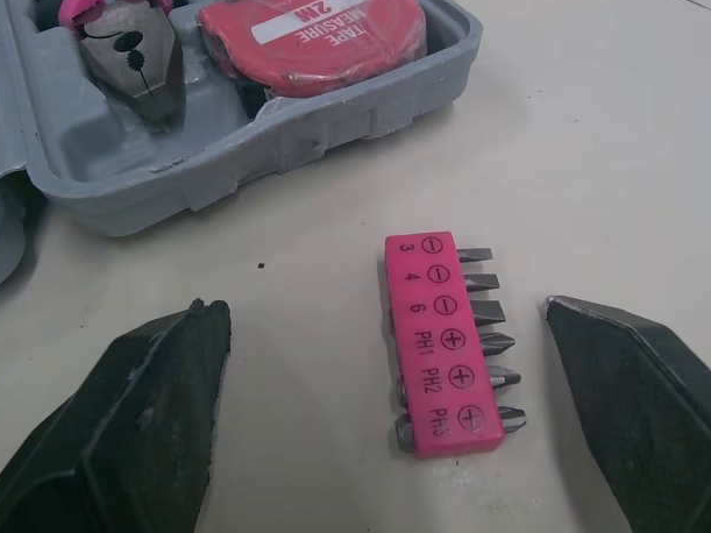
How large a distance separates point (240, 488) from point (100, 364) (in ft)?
0.124

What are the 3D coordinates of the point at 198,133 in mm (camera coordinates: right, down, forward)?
(-45, -38, 130)

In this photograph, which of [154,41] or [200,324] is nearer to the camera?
[200,324]

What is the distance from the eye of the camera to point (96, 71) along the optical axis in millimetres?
129

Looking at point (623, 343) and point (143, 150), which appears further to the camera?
point (143, 150)

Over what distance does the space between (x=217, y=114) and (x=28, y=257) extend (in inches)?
2.48

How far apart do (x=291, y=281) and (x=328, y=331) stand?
0.054ft

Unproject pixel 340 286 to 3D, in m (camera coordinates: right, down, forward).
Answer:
(-0.004, 0.005, 0.109)

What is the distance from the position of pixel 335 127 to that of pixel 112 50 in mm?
72

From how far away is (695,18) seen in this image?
169mm

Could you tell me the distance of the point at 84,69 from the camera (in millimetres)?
127

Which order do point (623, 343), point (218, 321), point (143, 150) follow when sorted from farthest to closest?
1. point (143, 150)
2. point (218, 321)
3. point (623, 343)

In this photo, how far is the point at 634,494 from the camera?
6.7 centimetres

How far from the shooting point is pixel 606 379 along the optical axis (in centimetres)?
7.4

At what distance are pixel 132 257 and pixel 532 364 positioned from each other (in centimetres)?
9.9

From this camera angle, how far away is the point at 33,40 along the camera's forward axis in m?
0.133

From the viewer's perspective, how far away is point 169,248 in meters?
0.117

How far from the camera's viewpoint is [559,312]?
0.092 metres

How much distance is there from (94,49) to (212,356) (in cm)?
10.2

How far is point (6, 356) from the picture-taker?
10.2 cm

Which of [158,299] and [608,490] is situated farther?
[158,299]

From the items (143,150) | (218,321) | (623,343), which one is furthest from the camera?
(143,150)

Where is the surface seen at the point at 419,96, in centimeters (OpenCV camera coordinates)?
(1.6, -4.4, 11.6)
